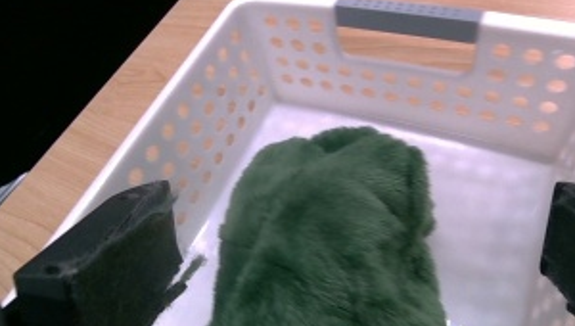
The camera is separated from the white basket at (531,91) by 0.205 m.
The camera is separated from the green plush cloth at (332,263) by 0.143 m.
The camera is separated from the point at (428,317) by 0.141 m.
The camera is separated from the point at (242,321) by 0.148 m.
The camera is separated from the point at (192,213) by 0.256 m.
